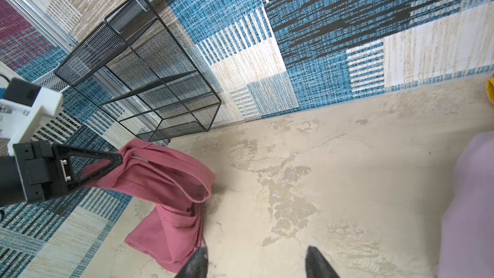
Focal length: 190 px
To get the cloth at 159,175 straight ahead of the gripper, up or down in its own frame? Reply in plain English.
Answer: It's down in the gripper's frame.
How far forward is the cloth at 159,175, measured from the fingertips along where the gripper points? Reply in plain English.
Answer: Roughly 9.2 in.
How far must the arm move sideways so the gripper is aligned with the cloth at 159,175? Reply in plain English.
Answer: 6.9 in left or so.
